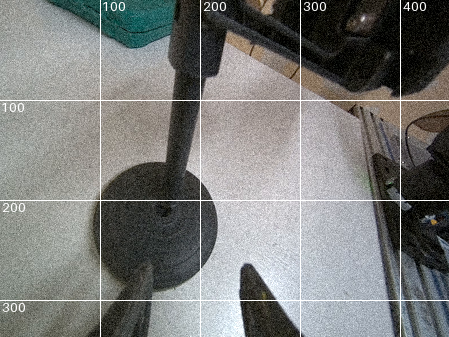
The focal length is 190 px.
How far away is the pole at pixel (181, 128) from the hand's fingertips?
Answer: 7.2 cm
